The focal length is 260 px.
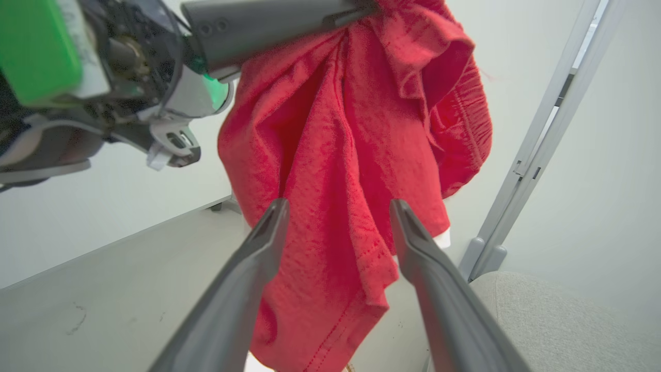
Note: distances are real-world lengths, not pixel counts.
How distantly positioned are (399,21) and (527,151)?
2.497 feet

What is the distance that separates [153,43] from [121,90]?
22mm

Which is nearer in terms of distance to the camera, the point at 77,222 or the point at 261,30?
the point at 261,30

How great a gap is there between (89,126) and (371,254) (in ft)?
0.414

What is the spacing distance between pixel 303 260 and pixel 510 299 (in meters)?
0.454

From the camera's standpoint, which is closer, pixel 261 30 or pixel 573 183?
pixel 261 30

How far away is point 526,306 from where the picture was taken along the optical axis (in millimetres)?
394

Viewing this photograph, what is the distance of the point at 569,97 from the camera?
0.605 meters

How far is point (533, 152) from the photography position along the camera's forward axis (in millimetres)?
672

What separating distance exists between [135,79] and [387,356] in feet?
2.474

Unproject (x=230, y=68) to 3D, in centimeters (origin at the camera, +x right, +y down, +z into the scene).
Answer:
(-4.5, -5.3, 11.4)

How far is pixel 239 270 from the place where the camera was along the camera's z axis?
7.4cm

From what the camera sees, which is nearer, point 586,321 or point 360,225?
point 360,225

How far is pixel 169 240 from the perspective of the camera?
88.0 cm

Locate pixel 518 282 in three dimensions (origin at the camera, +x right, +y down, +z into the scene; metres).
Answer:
(0.350, 0.178, 0.455)

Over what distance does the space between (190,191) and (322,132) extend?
910 mm

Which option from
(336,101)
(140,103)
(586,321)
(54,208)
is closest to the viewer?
(140,103)

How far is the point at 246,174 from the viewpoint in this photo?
125 millimetres

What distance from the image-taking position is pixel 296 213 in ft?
0.413

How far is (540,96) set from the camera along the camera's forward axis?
0.631 metres

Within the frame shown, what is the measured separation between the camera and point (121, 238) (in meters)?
0.718

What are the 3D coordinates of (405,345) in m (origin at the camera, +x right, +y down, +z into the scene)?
(0.206, 0.429, 0.671)

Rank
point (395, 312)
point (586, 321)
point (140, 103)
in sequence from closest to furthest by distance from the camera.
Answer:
point (140, 103) < point (586, 321) < point (395, 312)
